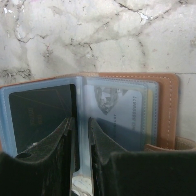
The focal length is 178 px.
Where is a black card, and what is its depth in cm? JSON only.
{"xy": [40, 112], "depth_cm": 13.2}
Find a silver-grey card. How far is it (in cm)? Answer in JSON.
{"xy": [117, 110], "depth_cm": 12.8}
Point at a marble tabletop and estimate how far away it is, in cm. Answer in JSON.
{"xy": [158, 37], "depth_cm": 11.0}
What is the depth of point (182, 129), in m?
0.112
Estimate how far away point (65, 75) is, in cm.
16.2
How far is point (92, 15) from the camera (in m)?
0.136
